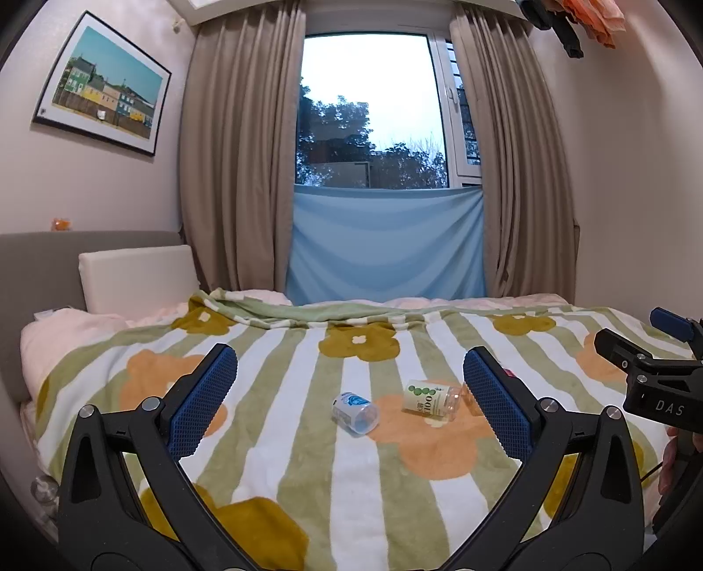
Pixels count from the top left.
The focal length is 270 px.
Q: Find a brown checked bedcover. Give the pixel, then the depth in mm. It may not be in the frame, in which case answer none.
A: none
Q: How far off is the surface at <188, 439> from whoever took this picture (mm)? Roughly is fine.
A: 60
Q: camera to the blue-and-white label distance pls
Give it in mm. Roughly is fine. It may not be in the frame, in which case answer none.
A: 405
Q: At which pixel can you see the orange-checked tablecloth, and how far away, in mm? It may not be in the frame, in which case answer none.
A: none
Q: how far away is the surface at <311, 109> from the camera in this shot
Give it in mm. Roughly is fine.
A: 1206
